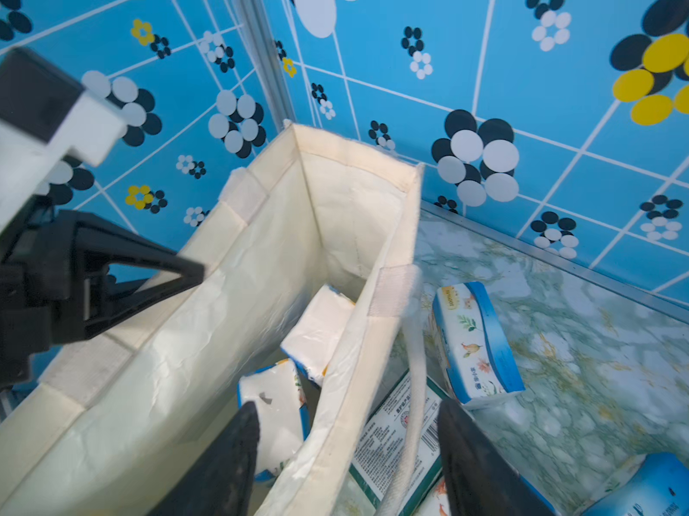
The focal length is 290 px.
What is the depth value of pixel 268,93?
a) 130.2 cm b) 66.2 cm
b
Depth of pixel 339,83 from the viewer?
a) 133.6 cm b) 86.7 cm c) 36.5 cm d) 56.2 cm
d
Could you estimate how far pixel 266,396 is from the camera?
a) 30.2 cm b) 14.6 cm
a
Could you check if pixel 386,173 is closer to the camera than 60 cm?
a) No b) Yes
b
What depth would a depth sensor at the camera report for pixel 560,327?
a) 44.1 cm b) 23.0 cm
a
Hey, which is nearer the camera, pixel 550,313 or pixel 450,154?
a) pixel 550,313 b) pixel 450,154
a
